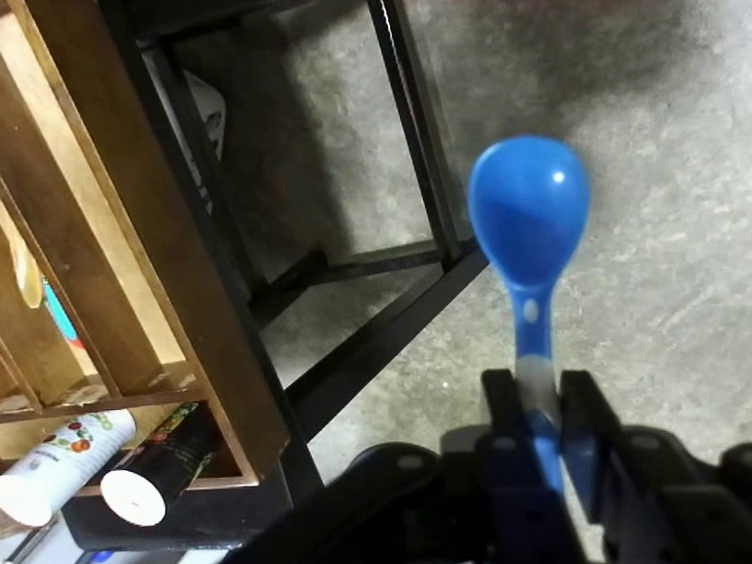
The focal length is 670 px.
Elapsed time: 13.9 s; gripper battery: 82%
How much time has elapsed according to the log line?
The elapsed time is 13.9 s.

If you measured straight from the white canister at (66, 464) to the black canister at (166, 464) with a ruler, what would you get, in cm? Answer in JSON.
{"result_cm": 9.3}

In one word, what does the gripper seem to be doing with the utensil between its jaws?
Holding

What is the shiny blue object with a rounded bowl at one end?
It is a blue spoon.

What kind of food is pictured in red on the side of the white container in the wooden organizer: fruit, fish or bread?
Fruit

